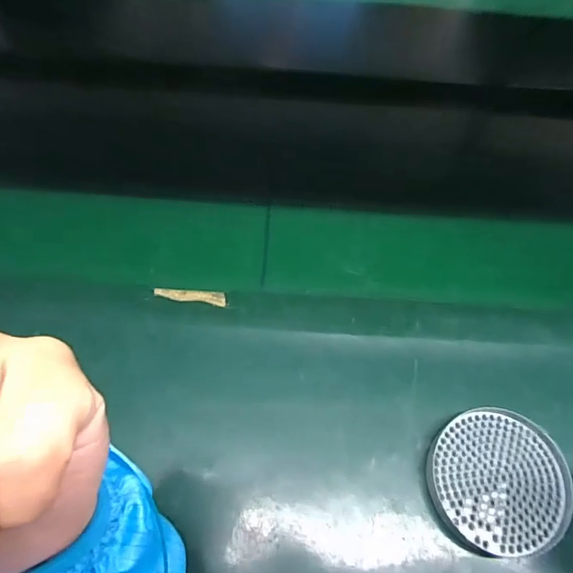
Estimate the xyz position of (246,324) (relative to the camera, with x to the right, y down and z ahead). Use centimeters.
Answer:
(-3.9, 3.8, 45.5)

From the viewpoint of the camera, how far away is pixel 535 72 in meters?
0.96

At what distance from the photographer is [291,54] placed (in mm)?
1095

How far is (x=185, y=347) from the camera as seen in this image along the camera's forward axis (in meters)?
0.43

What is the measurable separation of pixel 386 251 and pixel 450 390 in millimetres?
159

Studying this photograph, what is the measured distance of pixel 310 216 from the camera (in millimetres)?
522

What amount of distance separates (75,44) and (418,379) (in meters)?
1.05

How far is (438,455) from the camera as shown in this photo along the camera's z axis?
0.39m

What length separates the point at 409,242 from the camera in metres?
0.51

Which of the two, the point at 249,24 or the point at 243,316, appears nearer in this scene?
the point at 243,316

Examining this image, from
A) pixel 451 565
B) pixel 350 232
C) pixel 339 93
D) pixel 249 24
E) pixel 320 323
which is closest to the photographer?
pixel 451 565

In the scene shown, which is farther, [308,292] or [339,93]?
[339,93]

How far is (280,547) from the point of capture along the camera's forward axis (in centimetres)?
36.2

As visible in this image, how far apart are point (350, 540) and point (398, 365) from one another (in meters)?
0.15

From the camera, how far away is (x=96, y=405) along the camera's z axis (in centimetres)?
12.7

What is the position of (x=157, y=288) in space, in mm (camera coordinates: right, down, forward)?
(-129, 2, 471)

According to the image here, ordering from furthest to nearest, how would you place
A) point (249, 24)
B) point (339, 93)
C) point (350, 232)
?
1. point (339, 93)
2. point (249, 24)
3. point (350, 232)

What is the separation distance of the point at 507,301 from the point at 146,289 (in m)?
0.37

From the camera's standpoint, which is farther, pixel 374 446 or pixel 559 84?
pixel 559 84

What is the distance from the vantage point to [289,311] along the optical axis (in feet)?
1.51

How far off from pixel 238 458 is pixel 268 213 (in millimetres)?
267

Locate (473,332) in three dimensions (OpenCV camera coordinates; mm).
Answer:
(184, 45, 449)

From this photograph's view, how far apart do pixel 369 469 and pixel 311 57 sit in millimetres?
998
